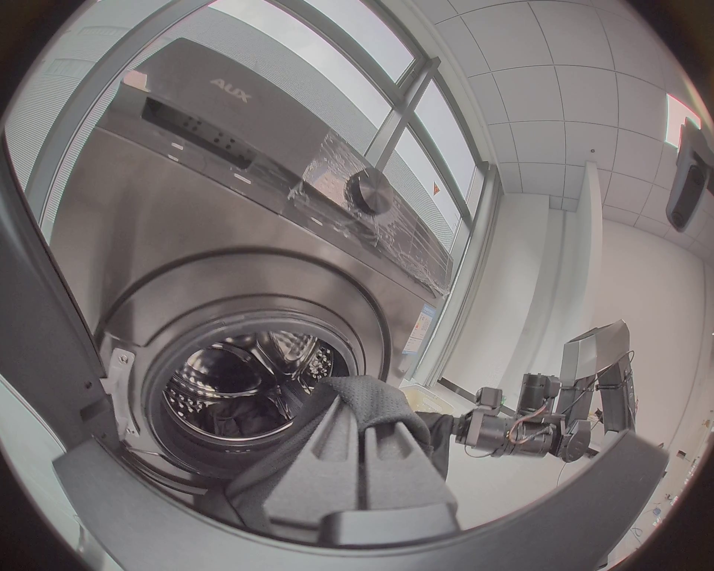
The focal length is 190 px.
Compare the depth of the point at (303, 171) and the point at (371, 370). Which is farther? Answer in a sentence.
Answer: It would be the point at (371, 370).
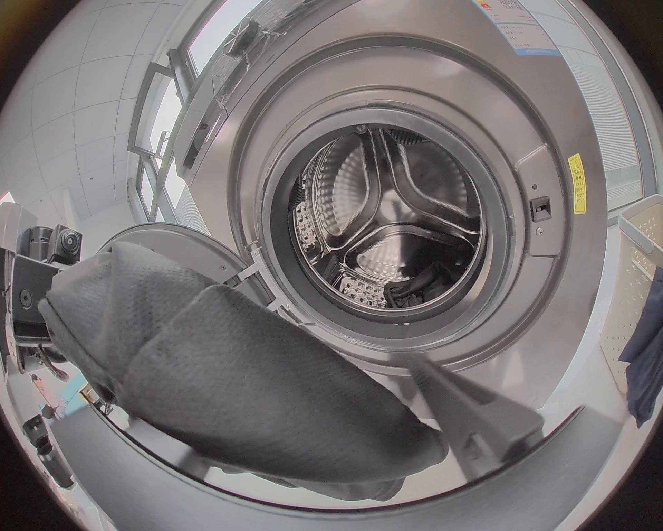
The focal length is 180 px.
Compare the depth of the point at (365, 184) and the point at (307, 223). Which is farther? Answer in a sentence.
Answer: It would be the point at (307, 223).
